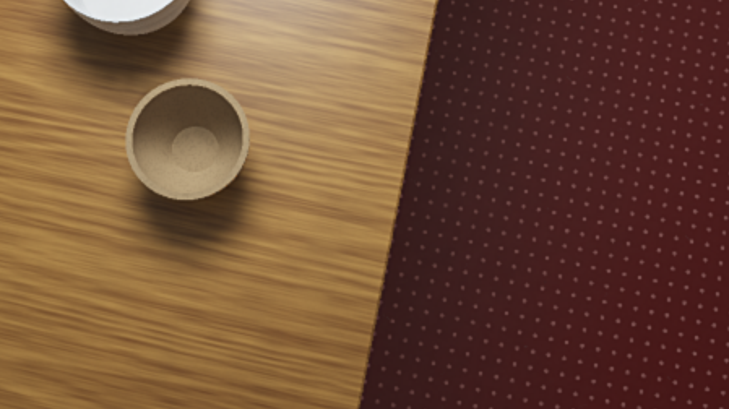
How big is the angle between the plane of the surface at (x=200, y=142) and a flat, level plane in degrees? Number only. 0
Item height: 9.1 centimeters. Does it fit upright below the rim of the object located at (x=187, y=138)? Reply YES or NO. NO
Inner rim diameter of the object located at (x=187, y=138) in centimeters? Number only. 8.5
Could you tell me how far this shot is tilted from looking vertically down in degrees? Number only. 9
